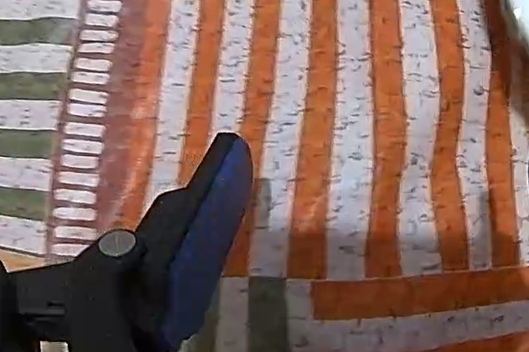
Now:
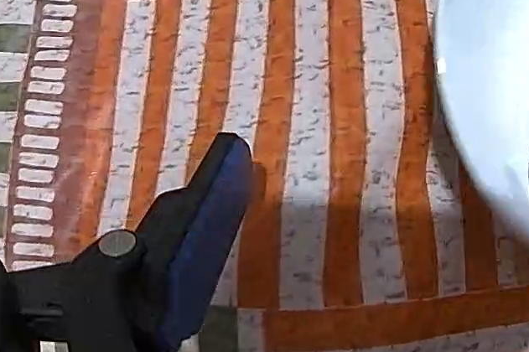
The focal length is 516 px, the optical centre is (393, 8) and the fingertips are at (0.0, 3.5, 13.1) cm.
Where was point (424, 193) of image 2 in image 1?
[455, 175]
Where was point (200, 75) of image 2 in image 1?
[246, 67]
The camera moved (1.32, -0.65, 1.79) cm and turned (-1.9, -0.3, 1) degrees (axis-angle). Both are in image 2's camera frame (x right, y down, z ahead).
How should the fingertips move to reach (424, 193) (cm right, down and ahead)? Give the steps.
Same point in image 1: (455, 175)
Lens distortion: small
With the camera's turn undone = (455, 175) rotated by (1.9, 0.3, -1) degrees = (460, 155)
Parallax in y = 155 − 193 = -38 px
Pixels from centre = 155 − 8 = 147 px
Depth = (focal length × move down − pixels from centre × move ahead) / parallax = (516 × (-0.65) − 147 × 1.79) / (-38) = (-335.4 − 263.13) / (-38) = -598.53 / (-38) = 15.8 cm
Right of the camera ≈ 1.0 cm
Down from the camera ≈ 5.9 cm
From the fingertips = (right, down, depth) − fingertips = (1.0, 5.9, 15.8) − (0.0, 3.5, 13.1) = (1.0, 2.4, 2.7) cm
If I closed now, would that point be between the fingertips? no
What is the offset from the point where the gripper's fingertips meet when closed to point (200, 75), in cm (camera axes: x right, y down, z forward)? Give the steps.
Same point in image 1: (246, 67)
Lens distortion: too large to triangulate
Estimated depth ≈ 16.6 cm
Right of the camera ≈ -6.6 cm
Down from the camera ≈ 2.3 cm
From the fingertips = (right, down, depth) − fingertips = (-6.6, 2.3, 16.6) − (0.0, 3.5, 13.1) = (-6.6, -1.2, 3.5) cm
If I closed now, would that point be between the fingertips? no
